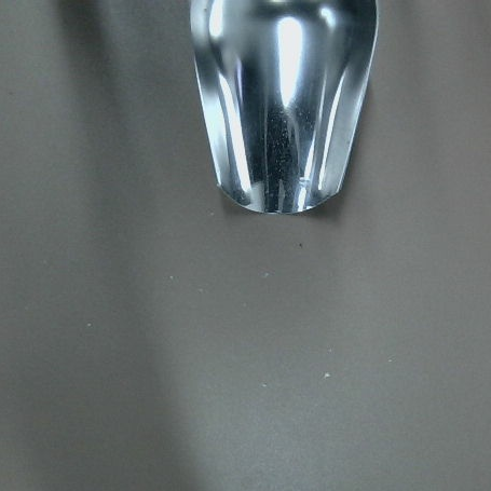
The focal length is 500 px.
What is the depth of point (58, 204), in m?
0.29
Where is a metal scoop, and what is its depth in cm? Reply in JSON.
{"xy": [283, 65], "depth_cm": 26.6}
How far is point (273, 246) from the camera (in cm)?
29.7
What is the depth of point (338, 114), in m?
0.27
